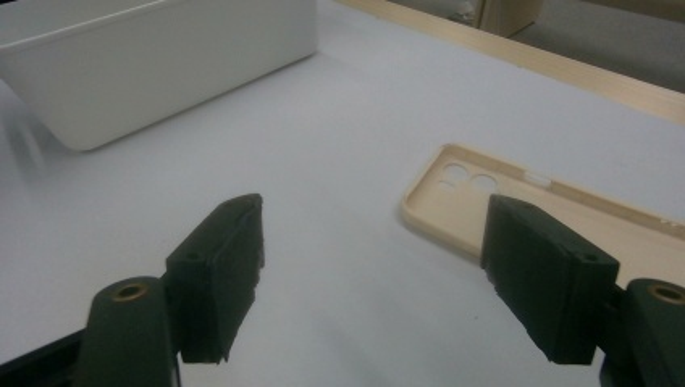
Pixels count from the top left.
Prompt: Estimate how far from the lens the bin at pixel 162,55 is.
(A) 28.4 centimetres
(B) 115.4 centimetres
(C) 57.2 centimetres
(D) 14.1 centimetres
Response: A

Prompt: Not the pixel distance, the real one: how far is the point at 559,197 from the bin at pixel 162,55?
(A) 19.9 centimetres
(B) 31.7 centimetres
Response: B

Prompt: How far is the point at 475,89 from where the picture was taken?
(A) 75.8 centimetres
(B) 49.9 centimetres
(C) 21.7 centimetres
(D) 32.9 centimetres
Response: D

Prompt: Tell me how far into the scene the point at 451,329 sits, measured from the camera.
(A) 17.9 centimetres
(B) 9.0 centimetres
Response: A

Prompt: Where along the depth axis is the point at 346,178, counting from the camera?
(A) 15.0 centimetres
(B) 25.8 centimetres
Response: B

